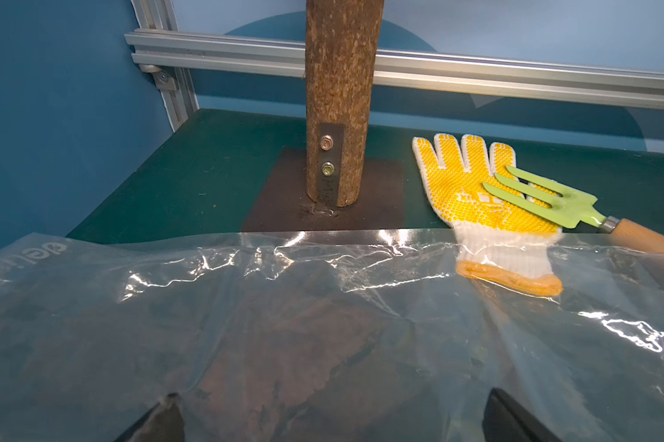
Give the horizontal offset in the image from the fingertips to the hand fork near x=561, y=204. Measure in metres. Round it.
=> Around 0.21 metres right.
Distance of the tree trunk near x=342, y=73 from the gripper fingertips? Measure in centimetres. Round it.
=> 18 centimetres away.
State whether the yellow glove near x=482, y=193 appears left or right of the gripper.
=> The answer is right.
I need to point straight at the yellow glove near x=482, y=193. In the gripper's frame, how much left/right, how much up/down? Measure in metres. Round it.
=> Move the gripper 0.14 metres right and 0.03 metres down.
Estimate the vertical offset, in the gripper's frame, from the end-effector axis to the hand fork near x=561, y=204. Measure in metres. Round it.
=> The up/down move of the end effector in its own frame that lines it up with the hand fork near x=561, y=204 is 0.03 metres down.
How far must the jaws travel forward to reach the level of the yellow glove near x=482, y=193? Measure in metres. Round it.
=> 0.20 metres along the approach axis.
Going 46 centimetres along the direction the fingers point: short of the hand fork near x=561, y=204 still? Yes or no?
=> No
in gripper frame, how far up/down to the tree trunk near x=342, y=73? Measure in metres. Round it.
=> The gripper's vertical error to the tree trunk near x=342, y=73, expressed in its own frame, is 0.07 metres up.
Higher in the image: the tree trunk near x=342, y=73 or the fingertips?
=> In the image, the tree trunk near x=342, y=73 appears higher than the fingertips.
